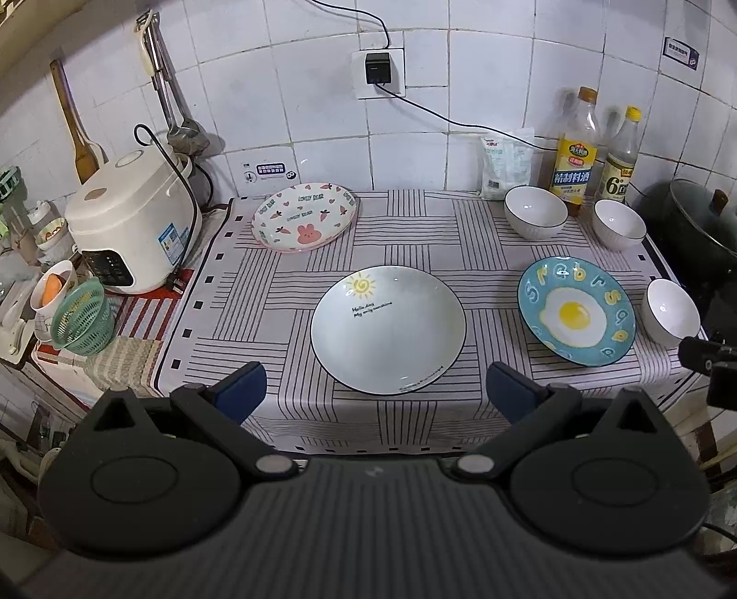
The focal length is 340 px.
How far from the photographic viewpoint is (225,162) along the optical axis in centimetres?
66.4

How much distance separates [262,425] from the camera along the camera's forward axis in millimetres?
470

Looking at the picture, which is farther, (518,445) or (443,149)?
(443,149)

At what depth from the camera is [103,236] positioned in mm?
435

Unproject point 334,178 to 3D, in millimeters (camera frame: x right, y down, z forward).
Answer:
(-79, -229, 700)

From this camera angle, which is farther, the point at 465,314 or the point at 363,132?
the point at 363,132

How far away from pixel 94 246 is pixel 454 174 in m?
0.708

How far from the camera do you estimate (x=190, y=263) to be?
61.3cm

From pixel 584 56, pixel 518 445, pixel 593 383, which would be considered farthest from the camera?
pixel 584 56

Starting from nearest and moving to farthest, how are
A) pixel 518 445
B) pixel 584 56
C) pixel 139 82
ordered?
pixel 518 445
pixel 584 56
pixel 139 82

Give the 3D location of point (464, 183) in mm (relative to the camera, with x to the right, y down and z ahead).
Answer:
(195, -221, 691)

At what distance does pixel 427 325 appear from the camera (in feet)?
1.568

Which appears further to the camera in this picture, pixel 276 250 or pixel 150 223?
pixel 276 250

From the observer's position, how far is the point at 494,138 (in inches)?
22.99

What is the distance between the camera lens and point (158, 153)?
517 mm

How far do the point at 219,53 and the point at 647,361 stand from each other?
89.1 cm

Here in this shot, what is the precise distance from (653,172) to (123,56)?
1214mm

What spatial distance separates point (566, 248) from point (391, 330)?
14.32 inches

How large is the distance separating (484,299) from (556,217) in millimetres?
236

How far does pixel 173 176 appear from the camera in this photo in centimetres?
52.5

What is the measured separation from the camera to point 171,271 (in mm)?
561

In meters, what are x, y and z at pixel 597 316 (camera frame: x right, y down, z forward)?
(0.347, 0.044, 0.449)

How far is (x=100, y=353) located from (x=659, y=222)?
4.011ft
